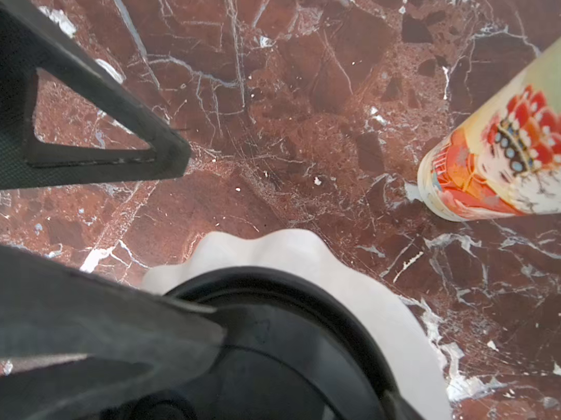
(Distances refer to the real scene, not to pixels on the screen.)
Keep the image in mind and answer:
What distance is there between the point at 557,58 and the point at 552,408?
0.244m

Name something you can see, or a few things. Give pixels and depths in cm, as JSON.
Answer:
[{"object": "black lid", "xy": [268, 408], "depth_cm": 8.6}]

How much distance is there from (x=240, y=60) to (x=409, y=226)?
191 mm

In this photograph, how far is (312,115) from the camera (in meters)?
0.299

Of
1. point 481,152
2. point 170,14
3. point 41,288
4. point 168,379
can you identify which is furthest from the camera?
point 170,14

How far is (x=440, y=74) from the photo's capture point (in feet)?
1.016

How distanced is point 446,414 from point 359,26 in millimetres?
288

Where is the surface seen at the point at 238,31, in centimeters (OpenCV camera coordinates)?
(-3.9, -14.6, 30.6)

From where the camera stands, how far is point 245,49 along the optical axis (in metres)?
0.304

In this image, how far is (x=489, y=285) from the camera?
288 millimetres

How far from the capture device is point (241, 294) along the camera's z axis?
10.0 centimetres

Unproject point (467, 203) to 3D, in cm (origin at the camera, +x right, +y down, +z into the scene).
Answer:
(11.9, -0.4, 24.2)

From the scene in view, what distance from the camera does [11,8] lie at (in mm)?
100

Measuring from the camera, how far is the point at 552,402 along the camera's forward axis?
279 mm

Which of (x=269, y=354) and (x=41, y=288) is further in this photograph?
(x=269, y=354)

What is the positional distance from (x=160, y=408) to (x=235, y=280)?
0.118 ft

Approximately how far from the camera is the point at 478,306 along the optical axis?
0.935 ft

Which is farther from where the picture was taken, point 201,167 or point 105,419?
point 201,167
